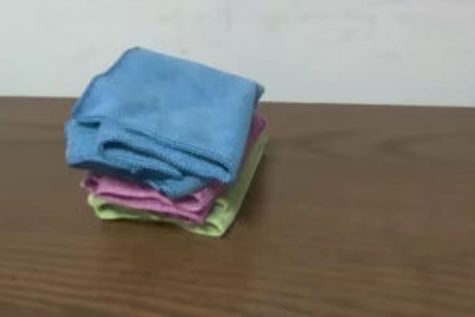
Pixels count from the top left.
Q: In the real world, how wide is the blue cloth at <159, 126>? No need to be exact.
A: Around 5 inches.
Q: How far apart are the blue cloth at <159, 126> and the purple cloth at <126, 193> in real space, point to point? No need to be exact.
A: Around 2 inches.
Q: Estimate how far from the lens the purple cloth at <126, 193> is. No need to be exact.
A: Around 15 inches.
